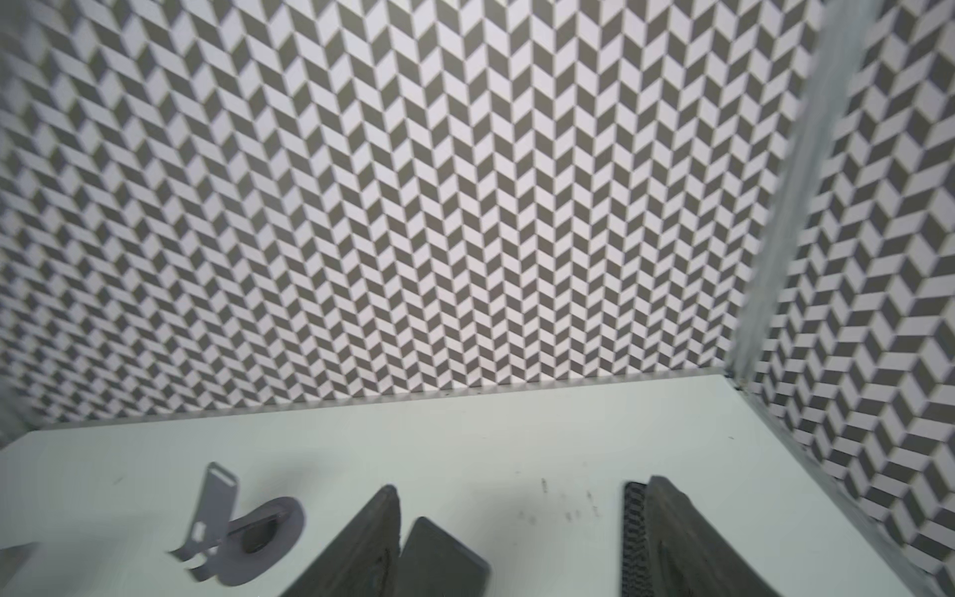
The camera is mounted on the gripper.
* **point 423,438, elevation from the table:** 0.0 cm
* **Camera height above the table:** 37.0 cm
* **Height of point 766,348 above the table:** 7.2 cm
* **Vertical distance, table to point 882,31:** 42.9 cm
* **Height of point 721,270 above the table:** 17.8 cm
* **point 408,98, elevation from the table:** 39.0 cm
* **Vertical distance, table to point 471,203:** 27.9 cm
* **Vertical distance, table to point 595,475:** 0.0 cm
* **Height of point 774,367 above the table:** 5.4 cm
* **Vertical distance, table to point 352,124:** 36.8 cm
